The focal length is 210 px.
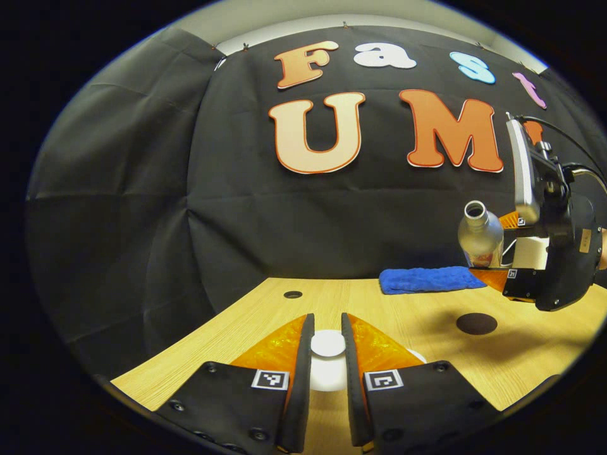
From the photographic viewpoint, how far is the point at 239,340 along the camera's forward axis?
0.311 meters

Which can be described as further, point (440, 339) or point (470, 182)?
point (470, 182)

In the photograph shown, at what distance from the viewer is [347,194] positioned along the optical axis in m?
0.585

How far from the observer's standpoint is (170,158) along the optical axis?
0.538m

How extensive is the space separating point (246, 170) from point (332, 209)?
324 millimetres

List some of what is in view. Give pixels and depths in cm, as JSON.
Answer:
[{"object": "coaster", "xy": [476, 323], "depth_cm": 25.2}, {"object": "desk", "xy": [399, 303], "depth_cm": 43.0}, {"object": "lid", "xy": [327, 344], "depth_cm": 9.6}]

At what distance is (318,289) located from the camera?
1.926ft

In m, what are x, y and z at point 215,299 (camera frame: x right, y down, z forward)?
(-0.358, 0.321, 0.713)

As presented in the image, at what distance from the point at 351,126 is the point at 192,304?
866 mm

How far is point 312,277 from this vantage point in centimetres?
67.2

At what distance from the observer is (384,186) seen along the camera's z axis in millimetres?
549

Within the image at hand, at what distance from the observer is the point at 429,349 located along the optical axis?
23.1 centimetres

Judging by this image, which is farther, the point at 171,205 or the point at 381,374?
the point at 171,205

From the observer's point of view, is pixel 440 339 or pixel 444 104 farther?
pixel 444 104

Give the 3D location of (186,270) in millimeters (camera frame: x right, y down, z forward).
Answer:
(-419, 169, 620)

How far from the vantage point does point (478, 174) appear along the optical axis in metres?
0.429

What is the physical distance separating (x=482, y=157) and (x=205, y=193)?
93.3 cm

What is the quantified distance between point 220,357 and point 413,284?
500 millimetres
